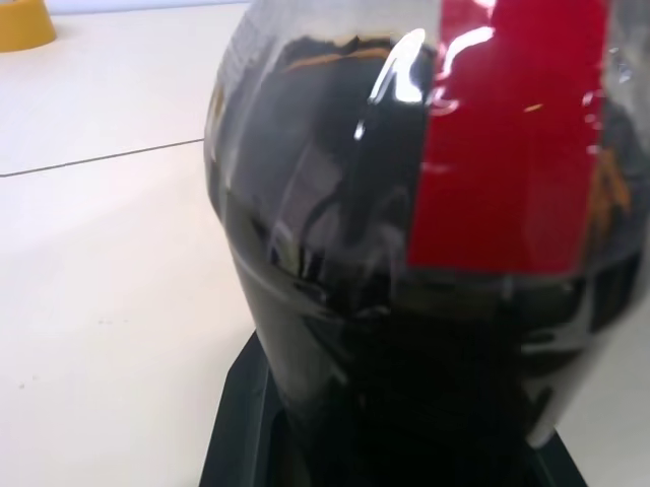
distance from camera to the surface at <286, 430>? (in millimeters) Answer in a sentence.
Relative to the camera, the surface at <286, 430> sits at a depth of 61 mm.
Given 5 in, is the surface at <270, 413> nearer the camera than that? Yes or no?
yes
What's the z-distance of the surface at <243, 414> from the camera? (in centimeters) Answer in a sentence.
The depth of the surface at <243, 414> is 6.6 cm.
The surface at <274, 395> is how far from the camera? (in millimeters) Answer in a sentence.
The distance from the camera to the surface at <274, 395> is 69 mm.
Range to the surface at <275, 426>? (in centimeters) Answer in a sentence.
Relative to the camera, the surface at <275, 426> sits at a depth of 6.2 cm.
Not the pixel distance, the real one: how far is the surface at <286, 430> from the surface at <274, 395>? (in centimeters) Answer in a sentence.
The surface at <286, 430> and the surface at <274, 395> are 0.8 cm apart.
